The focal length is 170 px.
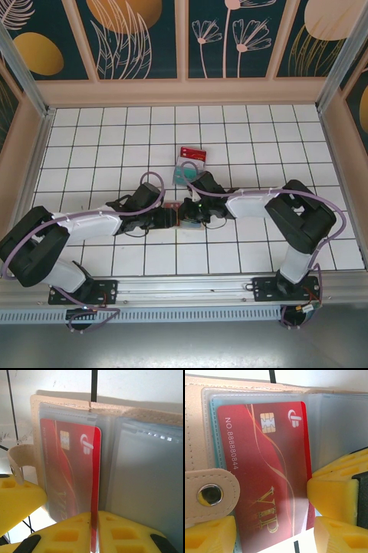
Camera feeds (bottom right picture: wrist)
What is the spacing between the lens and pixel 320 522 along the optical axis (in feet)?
0.272

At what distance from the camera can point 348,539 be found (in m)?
0.070

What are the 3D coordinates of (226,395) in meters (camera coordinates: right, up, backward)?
(-0.026, 0.035, -0.089)

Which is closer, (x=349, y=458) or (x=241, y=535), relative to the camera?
(x=241, y=535)

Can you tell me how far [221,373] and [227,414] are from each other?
0.078ft

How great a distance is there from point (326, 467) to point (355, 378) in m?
0.083

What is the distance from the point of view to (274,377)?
0.106m

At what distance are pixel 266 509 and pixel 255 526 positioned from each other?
11 mm

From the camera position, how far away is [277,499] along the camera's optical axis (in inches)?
4.04

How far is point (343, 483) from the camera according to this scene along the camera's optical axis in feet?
0.265

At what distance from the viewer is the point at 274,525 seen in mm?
104

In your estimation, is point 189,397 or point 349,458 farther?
point 349,458

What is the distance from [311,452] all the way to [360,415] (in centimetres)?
5.6

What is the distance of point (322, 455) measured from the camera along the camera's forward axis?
0.118 metres

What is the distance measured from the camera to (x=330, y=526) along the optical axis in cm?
7.6

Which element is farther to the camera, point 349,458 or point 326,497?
point 349,458

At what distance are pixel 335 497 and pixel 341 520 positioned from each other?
1.2 centimetres

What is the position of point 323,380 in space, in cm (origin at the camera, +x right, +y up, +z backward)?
(3.4, 6.0, -12.5)

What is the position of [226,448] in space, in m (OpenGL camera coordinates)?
(-0.026, 0.007, -0.087)

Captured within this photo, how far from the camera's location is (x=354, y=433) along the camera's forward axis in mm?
132
